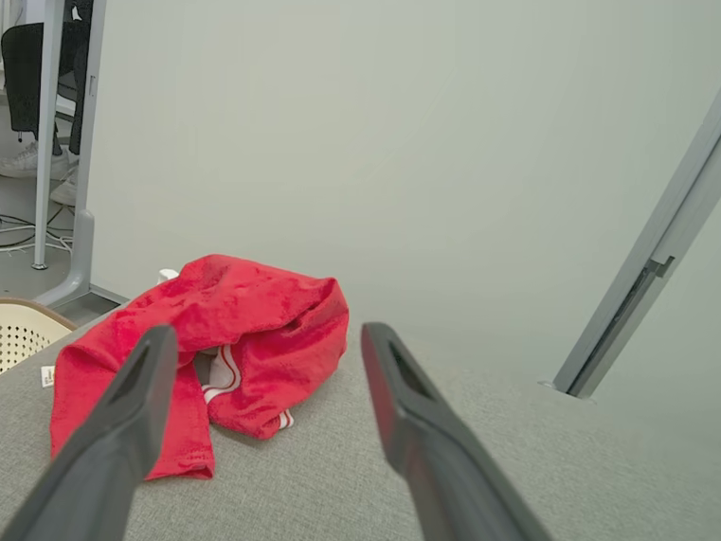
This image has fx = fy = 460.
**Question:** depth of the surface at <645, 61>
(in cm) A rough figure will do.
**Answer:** 71 cm.

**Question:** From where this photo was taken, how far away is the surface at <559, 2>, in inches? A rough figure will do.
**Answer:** Roughly 28 in.

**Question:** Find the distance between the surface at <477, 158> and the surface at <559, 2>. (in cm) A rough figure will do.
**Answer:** Straight line: 23 cm.

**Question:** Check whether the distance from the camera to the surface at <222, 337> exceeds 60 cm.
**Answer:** no

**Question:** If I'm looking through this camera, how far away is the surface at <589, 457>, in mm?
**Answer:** About 397 mm from the camera.

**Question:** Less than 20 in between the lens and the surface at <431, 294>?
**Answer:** no

